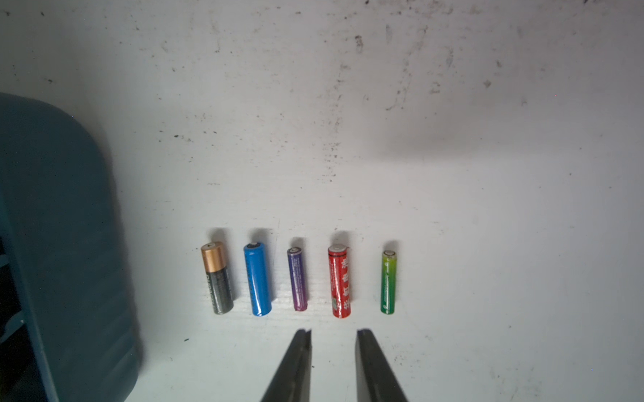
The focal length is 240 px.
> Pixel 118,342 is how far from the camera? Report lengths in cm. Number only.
17.2
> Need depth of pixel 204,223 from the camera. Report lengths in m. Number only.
0.173
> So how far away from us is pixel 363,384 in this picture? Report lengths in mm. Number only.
77
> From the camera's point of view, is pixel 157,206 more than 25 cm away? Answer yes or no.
no
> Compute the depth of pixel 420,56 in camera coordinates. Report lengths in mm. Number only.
143
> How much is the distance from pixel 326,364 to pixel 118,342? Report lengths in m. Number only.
0.152
